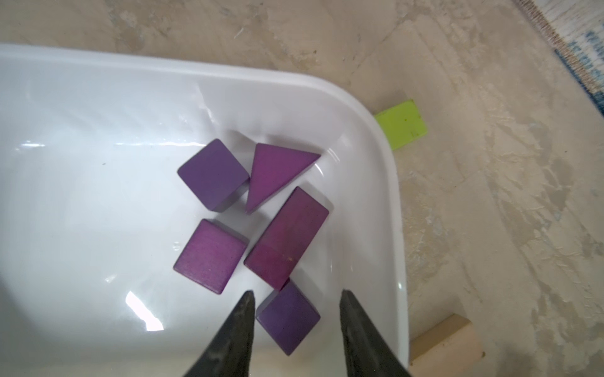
Query: Suppose the robot spins its wrist half a turn around the camera's viewing axis. Would the lime block at pixel (x=400, y=125) then appear left or right of the wedge?
Result: Left.
Query: If your eyes travel up the frame, which of the wedge or the small purple cube at pixel (x=289, y=318) is the final one they meet?
Result: The wedge.
Query: Suppose the oblong brick at pixel (x=287, y=235) leans over sideways onto the lime block at pixel (x=400, y=125). Which side of the oblong brick at pixel (x=287, y=235) should be propped, left or right, camera's view?
Result: Right.
